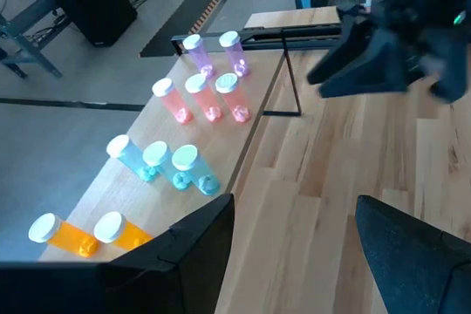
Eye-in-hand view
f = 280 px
Operator: What's the depth of the orange bottle located at x=51, y=231 in this frame in centimeters? A rough figure will do. Leave out the unit.
Robot: 26
Operator: In this image, is the orange bottle located at x=51, y=231 narrower than 4 cm? Yes or no?
Robot: yes
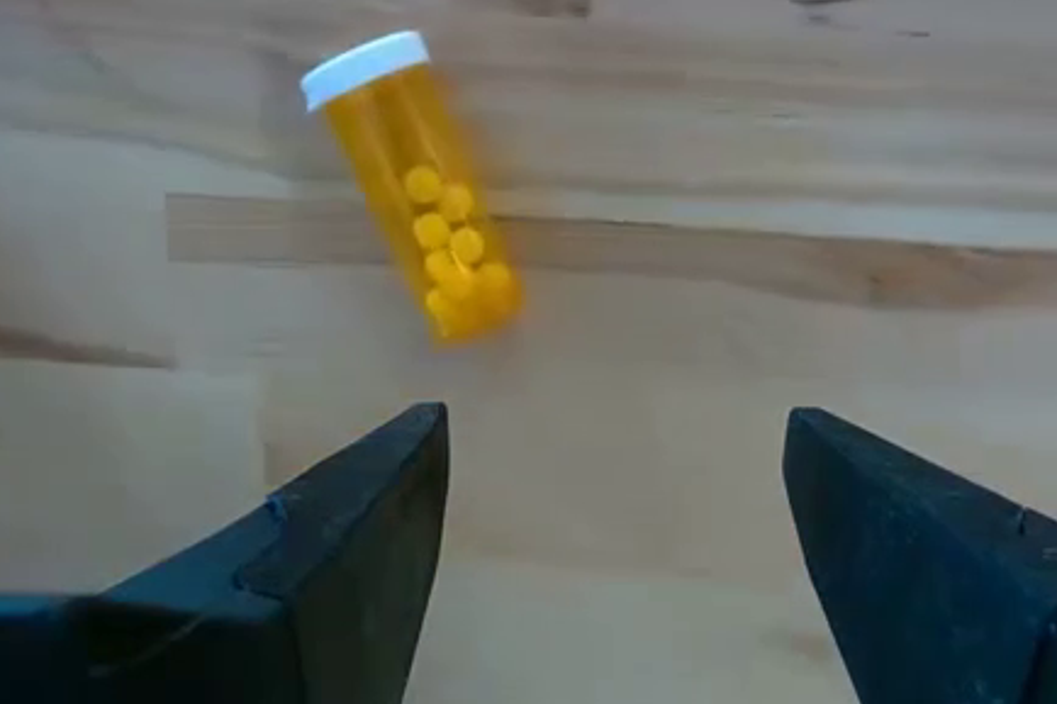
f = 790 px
Operator: What's the depth of the orange medicine bottle in this frame in centimeters? A rough figure will do. Leave out the unit.
Robot: 16
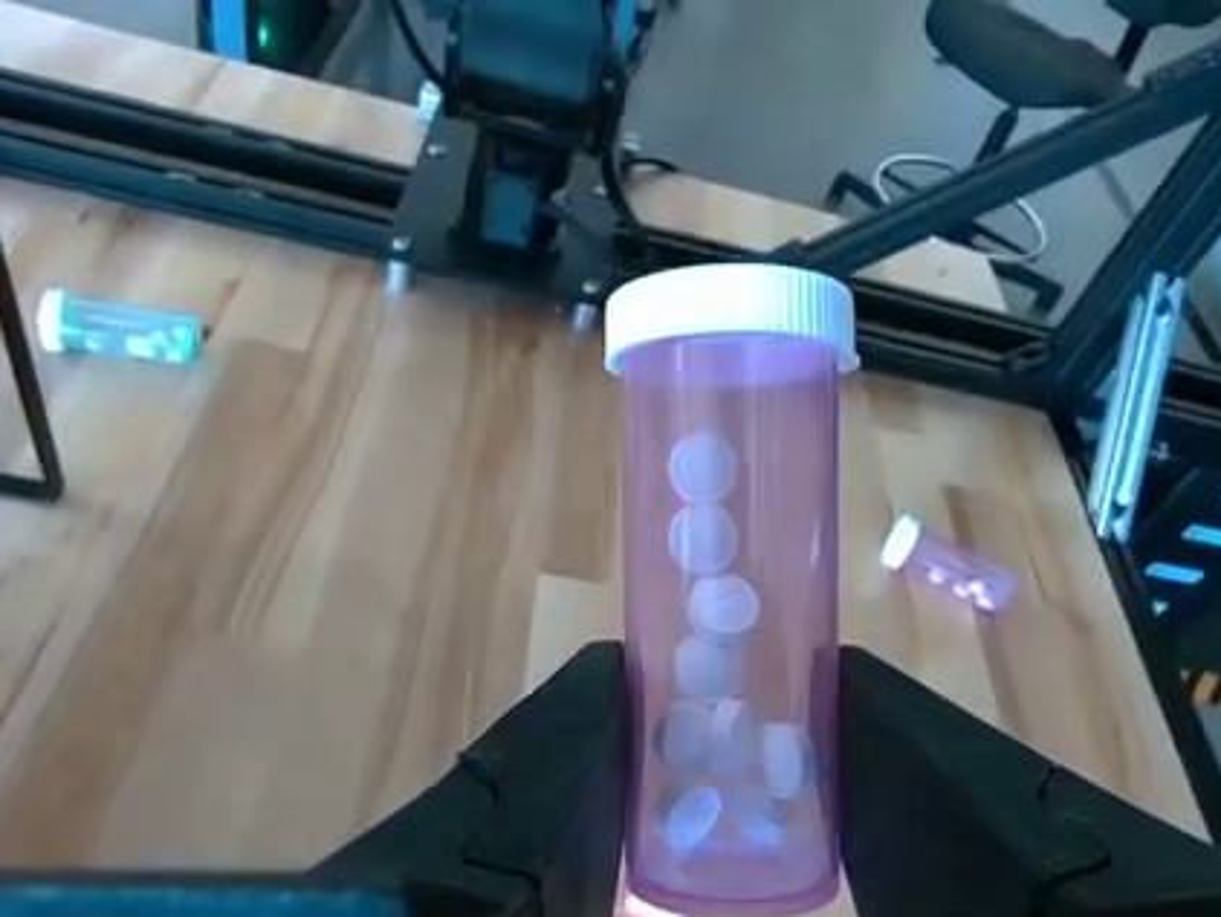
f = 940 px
Operator: What's the depth of the magenta medicine bottle located at x=727, y=334 in this frame in centimeters? A rough figure will do. Leave out the unit.
Robot: 9
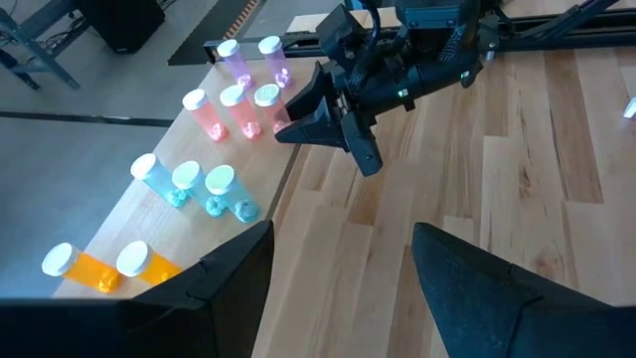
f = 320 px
Operator: What's the depth of the magenta medicine bottle located at x=270, y=45 in this frame in centimeters? A rough figure will do. Leave out the unit.
Robot: 38
